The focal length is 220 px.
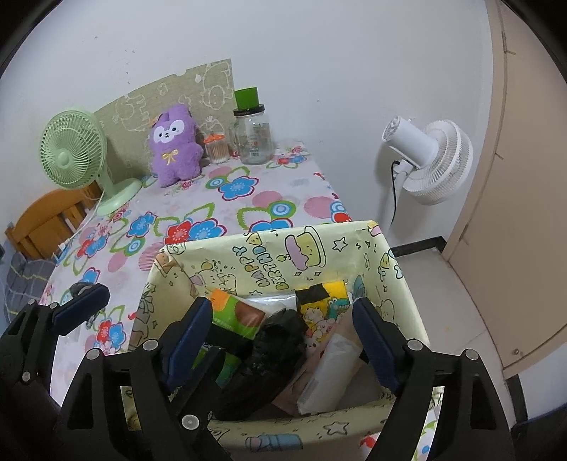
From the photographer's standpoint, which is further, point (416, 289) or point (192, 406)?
point (416, 289)

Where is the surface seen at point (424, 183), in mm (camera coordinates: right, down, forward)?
(401, -169, 503)

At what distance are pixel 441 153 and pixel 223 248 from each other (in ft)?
2.01

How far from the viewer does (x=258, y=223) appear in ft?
1.13

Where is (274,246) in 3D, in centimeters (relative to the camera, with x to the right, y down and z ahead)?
(-0.6, 0.3, 18.4)

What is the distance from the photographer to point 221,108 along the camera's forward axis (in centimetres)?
51.4

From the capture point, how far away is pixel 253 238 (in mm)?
178

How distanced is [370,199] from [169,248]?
0.80 metres

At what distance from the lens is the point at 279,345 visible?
138mm

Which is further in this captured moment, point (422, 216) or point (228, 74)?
point (422, 216)

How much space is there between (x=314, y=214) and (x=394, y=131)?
0.38 m

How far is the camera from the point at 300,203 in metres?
0.37

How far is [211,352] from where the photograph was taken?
0.09 meters

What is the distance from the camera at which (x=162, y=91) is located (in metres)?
0.43

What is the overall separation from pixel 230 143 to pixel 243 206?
0.29 metres

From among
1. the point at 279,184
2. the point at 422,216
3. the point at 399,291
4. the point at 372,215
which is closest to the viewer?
the point at 399,291

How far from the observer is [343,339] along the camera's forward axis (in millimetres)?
144

